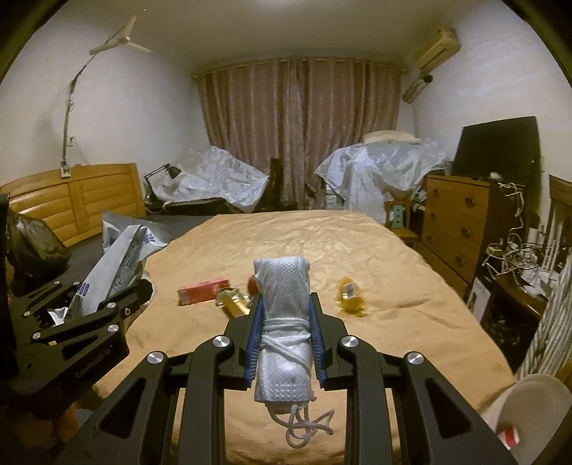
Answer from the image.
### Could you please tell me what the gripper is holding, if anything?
A rolled white textured item with strings

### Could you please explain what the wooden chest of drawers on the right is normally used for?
It is normally used for storing clothes and other household belongings.

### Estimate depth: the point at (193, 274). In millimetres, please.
677

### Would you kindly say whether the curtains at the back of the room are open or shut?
Shut

